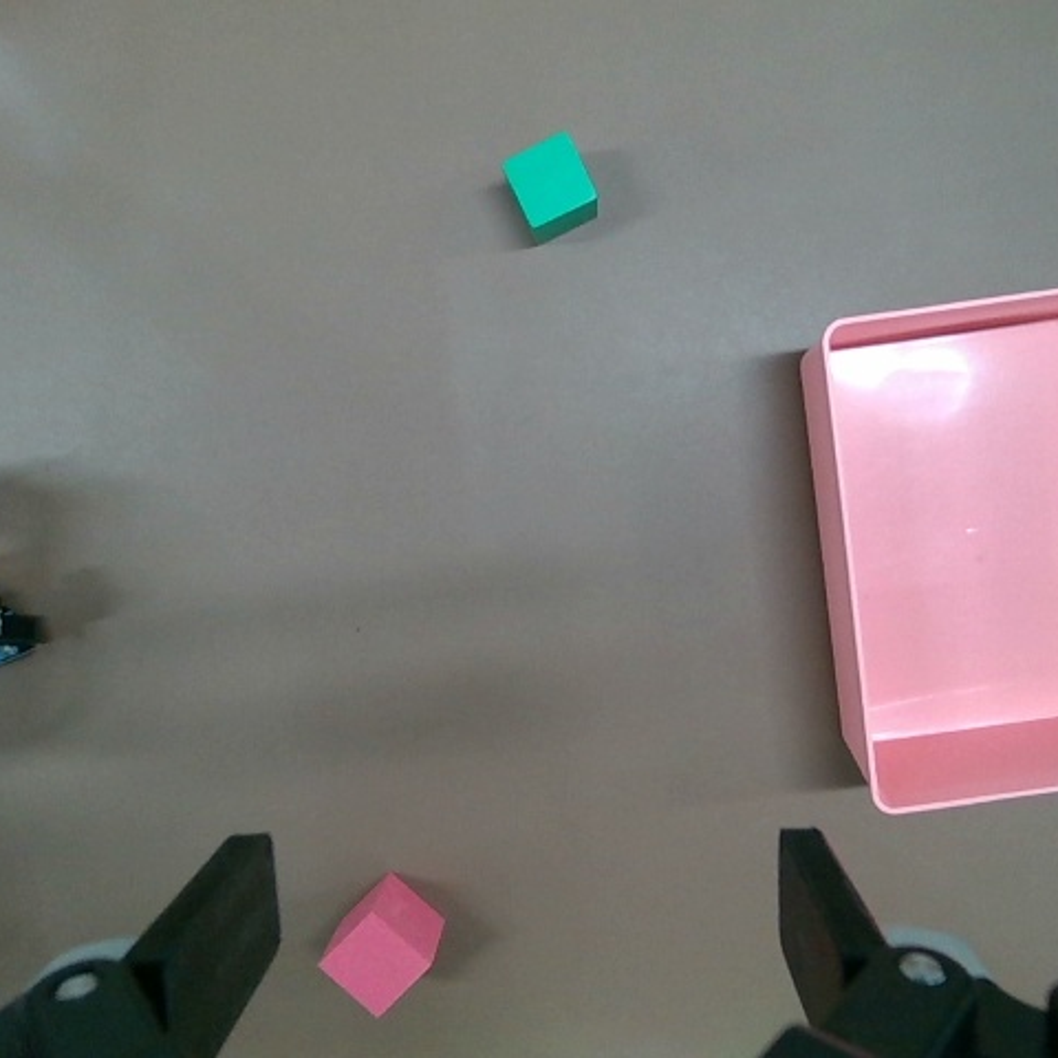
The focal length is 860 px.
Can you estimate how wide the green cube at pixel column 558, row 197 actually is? Around 4.8 centimetres across.
